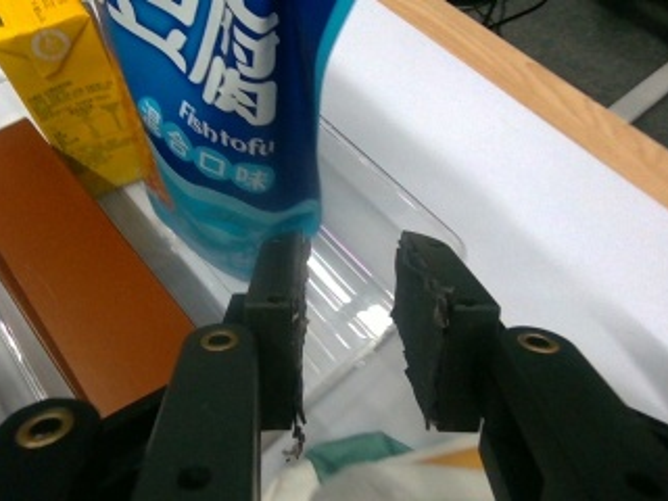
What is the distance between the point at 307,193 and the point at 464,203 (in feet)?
0.495

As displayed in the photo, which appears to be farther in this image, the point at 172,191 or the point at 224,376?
the point at 172,191

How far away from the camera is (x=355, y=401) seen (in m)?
0.228

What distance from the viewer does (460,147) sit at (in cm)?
31.6

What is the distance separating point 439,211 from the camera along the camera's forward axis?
11.34 inches

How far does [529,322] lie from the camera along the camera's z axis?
259 millimetres

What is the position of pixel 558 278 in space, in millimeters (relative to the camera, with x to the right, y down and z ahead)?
(132, 17, 275)

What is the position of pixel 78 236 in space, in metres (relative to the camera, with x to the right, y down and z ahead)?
(-0.109, -0.006, 0.186)

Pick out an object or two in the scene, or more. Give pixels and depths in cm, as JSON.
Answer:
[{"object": "blue fish tofu pouch", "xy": [230, 115], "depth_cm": 13.6}, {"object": "yellow carton", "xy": [63, 84], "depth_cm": 19.5}]

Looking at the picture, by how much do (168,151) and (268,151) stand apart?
4.6cm

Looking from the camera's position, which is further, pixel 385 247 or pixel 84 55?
pixel 385 247

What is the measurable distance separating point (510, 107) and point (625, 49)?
1409 mm

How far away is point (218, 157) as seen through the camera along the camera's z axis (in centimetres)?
15.2

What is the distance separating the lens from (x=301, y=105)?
0.442 ft

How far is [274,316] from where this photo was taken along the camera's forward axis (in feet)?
0.248

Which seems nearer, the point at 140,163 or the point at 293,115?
the point at 293,115

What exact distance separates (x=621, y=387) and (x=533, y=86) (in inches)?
9.76

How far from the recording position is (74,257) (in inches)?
7.14
